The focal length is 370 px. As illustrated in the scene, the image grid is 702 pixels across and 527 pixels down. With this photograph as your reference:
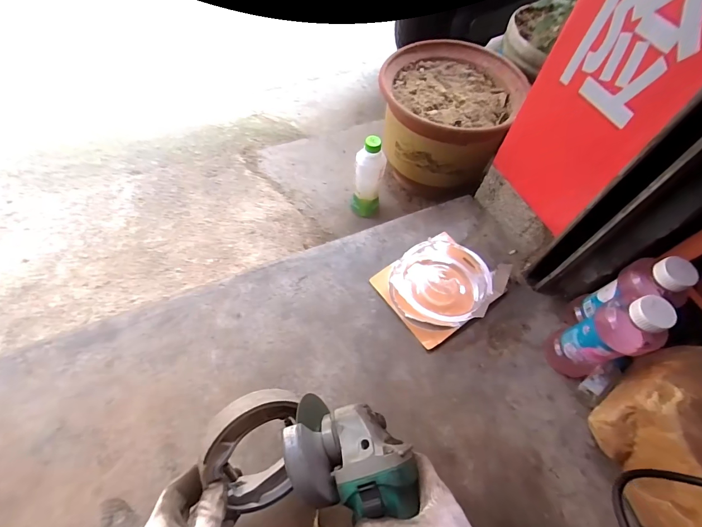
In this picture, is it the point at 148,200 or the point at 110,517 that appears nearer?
the point at 110,517

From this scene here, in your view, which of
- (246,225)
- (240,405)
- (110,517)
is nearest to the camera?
(240,405)

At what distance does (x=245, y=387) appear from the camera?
545mm

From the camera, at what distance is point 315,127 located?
3.988 ft

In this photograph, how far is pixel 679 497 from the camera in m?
0.420

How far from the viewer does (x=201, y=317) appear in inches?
23.33

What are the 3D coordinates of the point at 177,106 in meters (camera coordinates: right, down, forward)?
(-0.588, -0.533, 1.250)

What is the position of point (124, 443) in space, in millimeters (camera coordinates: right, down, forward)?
(-303, 241, 493)

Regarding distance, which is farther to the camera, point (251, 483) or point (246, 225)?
point (246, 225)

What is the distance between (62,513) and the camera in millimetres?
456

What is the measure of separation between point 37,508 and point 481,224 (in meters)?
0.797

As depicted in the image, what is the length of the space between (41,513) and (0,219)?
24.58 inches

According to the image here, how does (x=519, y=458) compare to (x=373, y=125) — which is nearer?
(x=519, y=458)

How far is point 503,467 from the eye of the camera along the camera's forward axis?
506 mm

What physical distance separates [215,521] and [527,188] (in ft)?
2.035

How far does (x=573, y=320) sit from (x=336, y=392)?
1.310 ft

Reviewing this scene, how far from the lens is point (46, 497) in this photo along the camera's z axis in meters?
0.464

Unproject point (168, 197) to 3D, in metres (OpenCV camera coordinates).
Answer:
(-0.397, -0.143, 0.800)

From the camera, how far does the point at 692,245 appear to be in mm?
468

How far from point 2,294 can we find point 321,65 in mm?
1302

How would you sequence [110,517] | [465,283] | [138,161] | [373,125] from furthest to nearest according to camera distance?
[373,125] → [138,161] → [465,283] → [110,517]

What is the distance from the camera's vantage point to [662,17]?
1.196 ft

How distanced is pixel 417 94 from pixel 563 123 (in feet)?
1.044
